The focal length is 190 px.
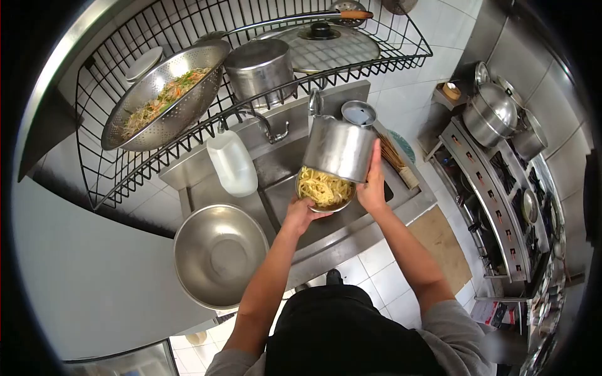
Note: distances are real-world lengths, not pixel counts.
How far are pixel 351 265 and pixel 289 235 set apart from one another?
106.7cm

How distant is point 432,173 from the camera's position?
1.522 m

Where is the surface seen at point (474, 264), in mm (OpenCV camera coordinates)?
(1525, 601, 1138)

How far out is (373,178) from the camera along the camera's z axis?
16.85 inches

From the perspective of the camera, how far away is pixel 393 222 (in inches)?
16.53

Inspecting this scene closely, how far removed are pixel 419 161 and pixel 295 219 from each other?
1.590m

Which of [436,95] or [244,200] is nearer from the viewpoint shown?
[244,200]

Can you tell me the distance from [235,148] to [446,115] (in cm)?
186.8

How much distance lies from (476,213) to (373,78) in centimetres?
139.6

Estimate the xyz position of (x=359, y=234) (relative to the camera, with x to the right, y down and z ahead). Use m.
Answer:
(0.200, 0.133, 0.675)

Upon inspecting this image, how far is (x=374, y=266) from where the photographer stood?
134.6 cm

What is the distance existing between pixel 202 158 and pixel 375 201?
2.055ft

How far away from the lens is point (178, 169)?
729mm

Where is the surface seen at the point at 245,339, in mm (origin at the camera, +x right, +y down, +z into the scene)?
(-105, 250, 259)

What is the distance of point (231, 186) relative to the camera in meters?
0.593

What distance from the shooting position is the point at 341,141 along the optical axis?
1.314 feet

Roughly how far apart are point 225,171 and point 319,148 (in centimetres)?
31.2

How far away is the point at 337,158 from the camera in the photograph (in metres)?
0.407

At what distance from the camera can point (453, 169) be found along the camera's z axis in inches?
52.22
